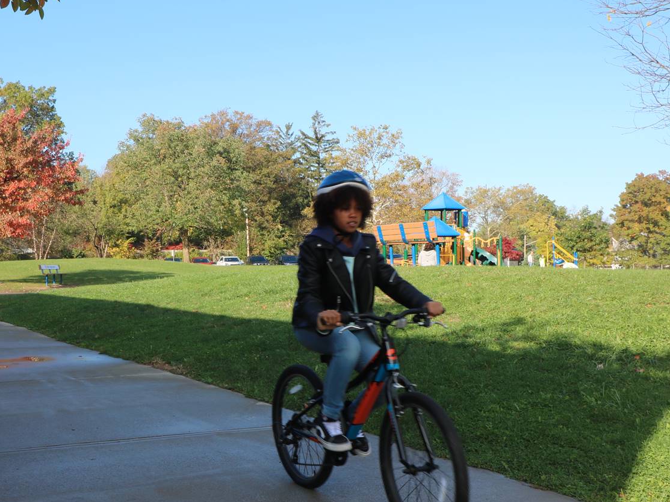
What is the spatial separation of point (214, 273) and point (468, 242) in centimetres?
1461

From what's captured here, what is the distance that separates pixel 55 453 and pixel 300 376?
6.63 feet

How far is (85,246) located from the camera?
2797 inches

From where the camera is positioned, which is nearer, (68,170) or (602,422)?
(602,422)

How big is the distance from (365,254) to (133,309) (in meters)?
12.3

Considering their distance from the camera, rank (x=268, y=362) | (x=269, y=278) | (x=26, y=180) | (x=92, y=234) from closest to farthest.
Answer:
(x=268, y=362) → (x=269, y=278) → (x=26, y=180) → (x=92, y=234)

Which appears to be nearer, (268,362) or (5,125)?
(268,362)

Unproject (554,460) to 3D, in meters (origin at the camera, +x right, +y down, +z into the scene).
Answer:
(1.51, 1.46, 5.94)

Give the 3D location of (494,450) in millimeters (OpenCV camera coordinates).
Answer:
(1160, 1473, 6225)

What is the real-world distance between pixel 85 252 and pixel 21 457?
68.2 metres

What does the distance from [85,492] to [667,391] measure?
5256mm

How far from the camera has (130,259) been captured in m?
55.4

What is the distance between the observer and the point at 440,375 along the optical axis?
8638 millimetres

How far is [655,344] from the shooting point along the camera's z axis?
9742mm

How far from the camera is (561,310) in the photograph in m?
12.0

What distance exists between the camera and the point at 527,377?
839cm

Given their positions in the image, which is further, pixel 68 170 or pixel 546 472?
pixel 68 170

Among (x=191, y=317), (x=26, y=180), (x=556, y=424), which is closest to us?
(x=556, y=424)

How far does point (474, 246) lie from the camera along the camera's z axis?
35854 millimetres

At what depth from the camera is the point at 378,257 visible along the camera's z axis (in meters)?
4.86

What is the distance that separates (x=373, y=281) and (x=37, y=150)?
30.9 metres

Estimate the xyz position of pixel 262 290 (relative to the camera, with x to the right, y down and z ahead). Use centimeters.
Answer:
(-153, 84, 1719)

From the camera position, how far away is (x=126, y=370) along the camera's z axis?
10019 mm
